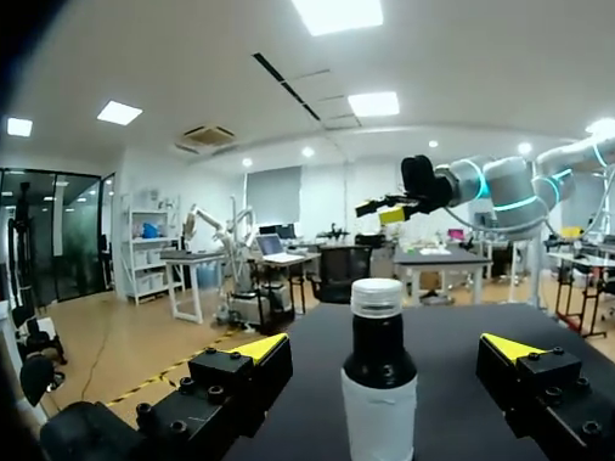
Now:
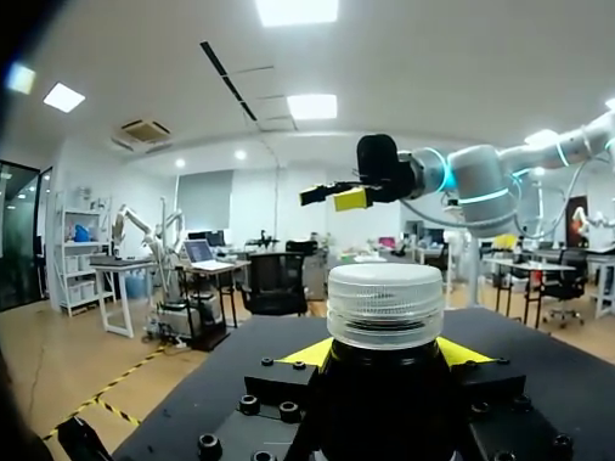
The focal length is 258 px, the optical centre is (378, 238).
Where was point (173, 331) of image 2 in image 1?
[242, 318]
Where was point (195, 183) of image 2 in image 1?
[263, 179]
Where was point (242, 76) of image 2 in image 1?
[300, 80]
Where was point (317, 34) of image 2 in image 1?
[367, 38]
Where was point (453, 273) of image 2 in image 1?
[519, 265]
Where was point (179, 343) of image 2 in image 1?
[247, 329]
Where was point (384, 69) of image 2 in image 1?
[438, 66]
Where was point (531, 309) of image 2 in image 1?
[589, 306]
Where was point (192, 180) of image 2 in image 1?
[260, 177]
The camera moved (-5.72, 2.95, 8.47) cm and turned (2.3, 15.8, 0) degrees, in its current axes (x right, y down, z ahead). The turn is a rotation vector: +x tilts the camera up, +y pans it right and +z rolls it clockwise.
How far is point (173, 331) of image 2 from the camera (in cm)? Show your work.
Match in image 1: (242, 318)
Lens distortion: too large to triangulate
Depth by eye ≈ 161.2 cm
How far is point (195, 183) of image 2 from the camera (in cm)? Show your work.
Match in image 1: (263, 179)
Lens distortion: too large to triangulate
Depth by eye ≈ 341.9 cm
